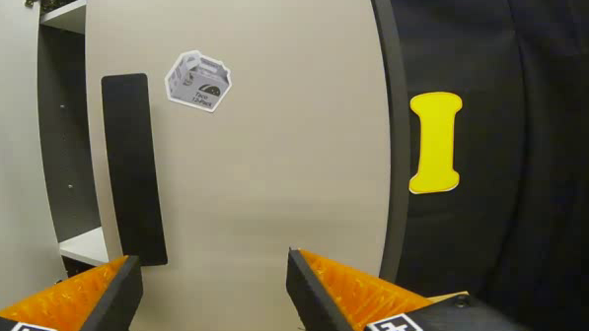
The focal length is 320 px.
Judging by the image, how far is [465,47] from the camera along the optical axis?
755mm

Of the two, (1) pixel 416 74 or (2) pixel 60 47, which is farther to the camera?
(1) pixel 416 74

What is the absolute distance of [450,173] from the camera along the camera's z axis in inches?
32.78

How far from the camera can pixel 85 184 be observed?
479mm

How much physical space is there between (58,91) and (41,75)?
47 millimetres

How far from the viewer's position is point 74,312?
83 mm

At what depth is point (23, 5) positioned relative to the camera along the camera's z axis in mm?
289

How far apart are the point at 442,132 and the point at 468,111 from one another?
103mm

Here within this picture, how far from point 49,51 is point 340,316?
0.556 metres

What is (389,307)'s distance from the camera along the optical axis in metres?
0.103

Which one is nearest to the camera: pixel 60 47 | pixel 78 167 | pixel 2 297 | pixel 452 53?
pixel 2 297

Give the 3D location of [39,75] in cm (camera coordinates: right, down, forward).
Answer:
(-39.0, -15.1, 35.6)

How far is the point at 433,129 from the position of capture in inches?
32.36

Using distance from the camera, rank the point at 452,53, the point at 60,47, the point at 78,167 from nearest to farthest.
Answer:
the point at 60,47 < the point at 78,167 < the point at 452,53

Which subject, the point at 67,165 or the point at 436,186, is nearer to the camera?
the point at 67,165

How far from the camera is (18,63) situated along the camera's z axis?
30.8 cm

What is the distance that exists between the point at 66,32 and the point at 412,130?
0.857m

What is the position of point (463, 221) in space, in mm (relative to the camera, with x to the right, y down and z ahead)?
(515, 203, 844)

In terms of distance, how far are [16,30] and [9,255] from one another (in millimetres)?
398

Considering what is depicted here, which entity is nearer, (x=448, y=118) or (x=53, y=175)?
(x=53, y=175)

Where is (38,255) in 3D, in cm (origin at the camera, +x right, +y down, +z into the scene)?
(-38.1, 18.7, 36.5)

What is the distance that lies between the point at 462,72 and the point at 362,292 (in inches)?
33.95

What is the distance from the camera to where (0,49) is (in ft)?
0.889
